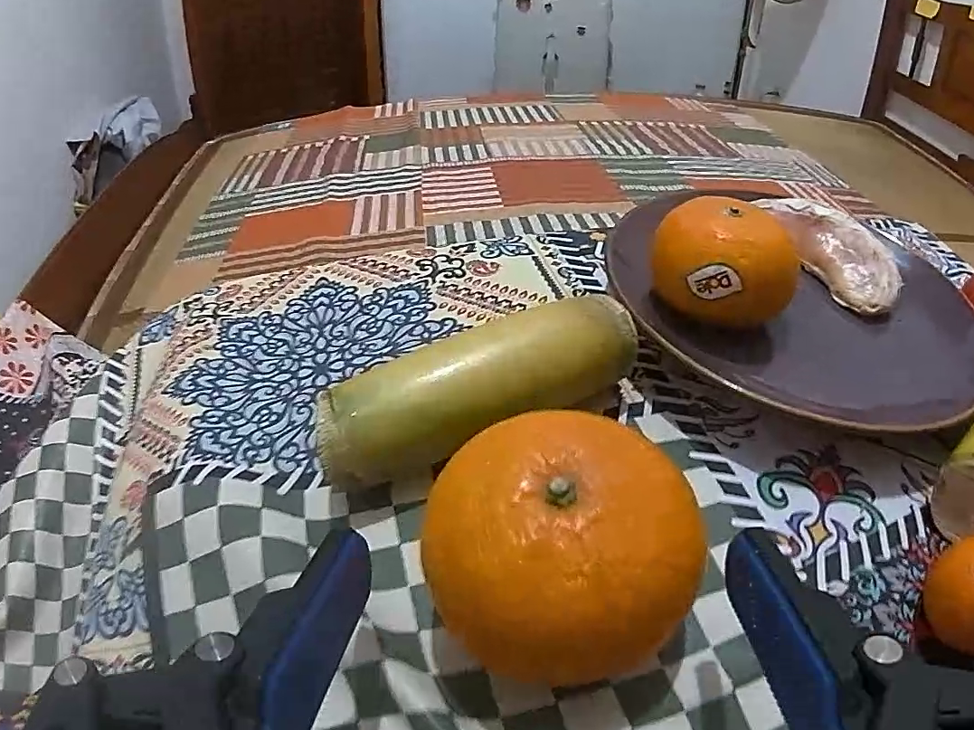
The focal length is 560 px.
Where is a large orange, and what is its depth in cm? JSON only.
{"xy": [564, 542], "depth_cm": 10.4}
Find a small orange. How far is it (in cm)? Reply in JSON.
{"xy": [725, 260], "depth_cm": 19.4}
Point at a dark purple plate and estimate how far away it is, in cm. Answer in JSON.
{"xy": [906, 371], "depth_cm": 20.9}
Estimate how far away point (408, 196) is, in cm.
74.8
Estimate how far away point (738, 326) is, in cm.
21.1
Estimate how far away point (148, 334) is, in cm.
24.1
